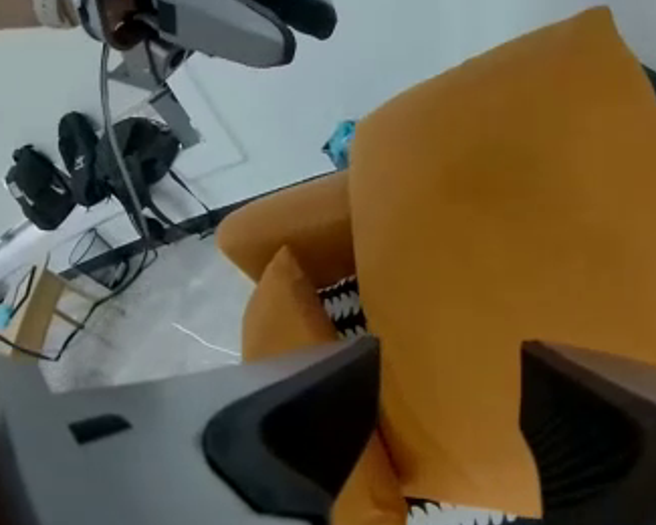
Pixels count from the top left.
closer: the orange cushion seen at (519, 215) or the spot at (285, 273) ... orange cushion seen at (519, 215)
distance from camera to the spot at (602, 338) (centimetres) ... 17.5
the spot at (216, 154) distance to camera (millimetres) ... 1149
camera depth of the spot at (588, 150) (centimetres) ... 18.5
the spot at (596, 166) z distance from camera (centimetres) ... 18.2
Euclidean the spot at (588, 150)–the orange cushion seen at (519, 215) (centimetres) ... 8.9
